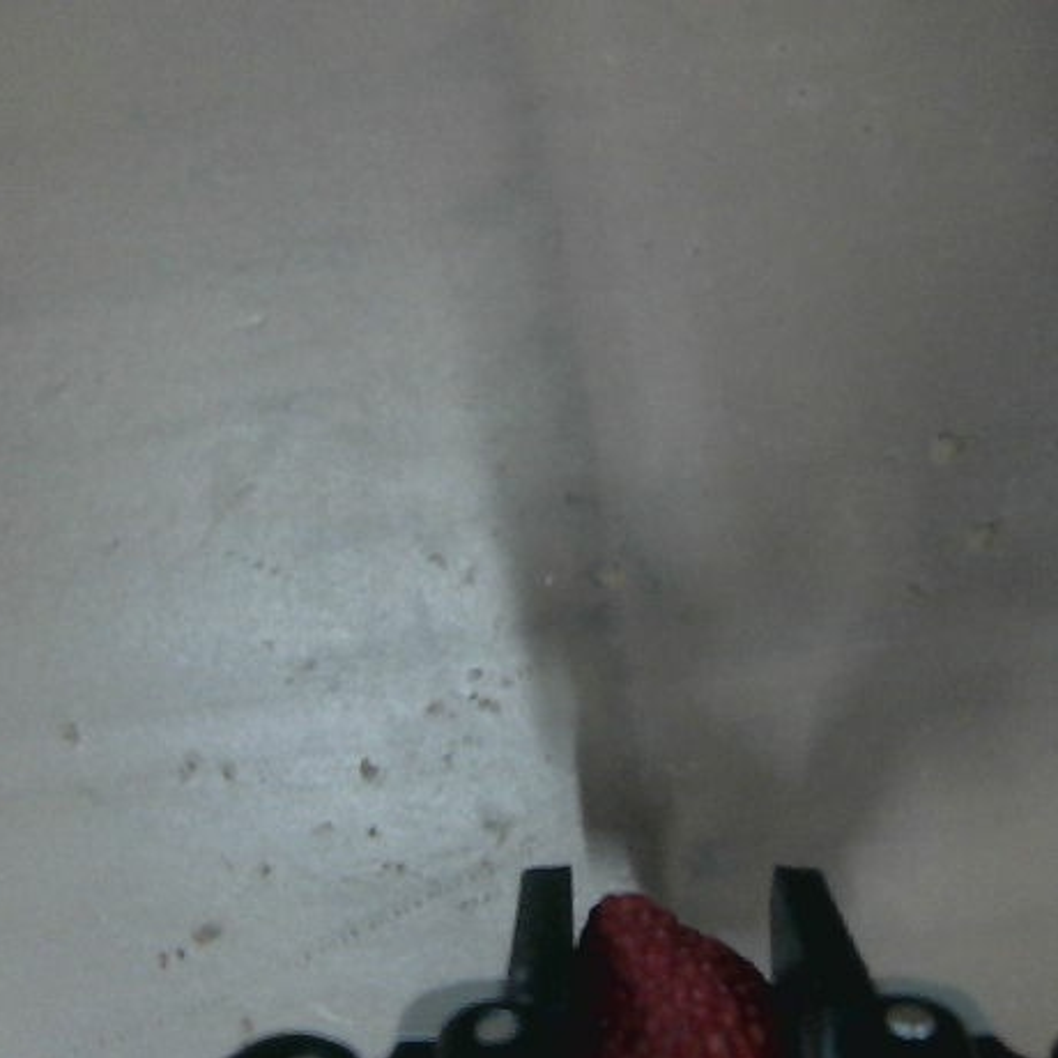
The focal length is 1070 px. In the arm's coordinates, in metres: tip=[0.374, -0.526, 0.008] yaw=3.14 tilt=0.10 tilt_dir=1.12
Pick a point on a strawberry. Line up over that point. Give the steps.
Strawberry: pixel (672, 1010)
Going straight down, the gripper lands at: (673, 939)
Offset right in the picture ≈ -0.001 m
Offset up in the picture ≈ 0.005 m, ignoring height (the point only appears below the landing spot because of the viewpoint)
Picture right, in the arm's axes = (cos(yaw), sin(yaw)) = (cos(3.14), sin(3.14)) = (-1.000, 0.002)
Picture up, in the arm's axes = (-sin(yaw), cos(yaw)) = (-0.002, -1.000)
Move = offset right × picture right + offset up × picture up = -0.001 × (-1.000, 0.002) + 0.005 × (-0.002, -1.000) = (0.001, -0.005) m
Goal = tip + move = (0.374, -0.526) + (0.001, -0.005) = (0.375, -0.531) m
Length of the move = √(0.001² + (-0.005)²) = 0.005 m
Lined up before moving (within 0.02 m)? 0.005 < 0.02, so yes
